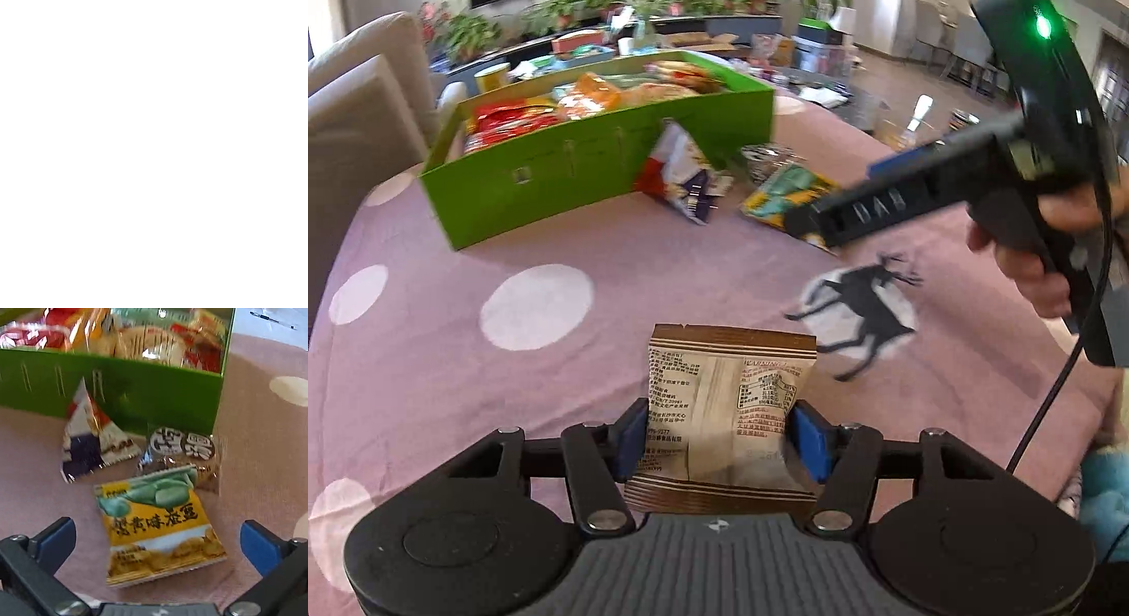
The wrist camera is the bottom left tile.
Does the yellow-green bean snack packet seen at (158, 529) fit in 8 centimetres of space side to side?
yes
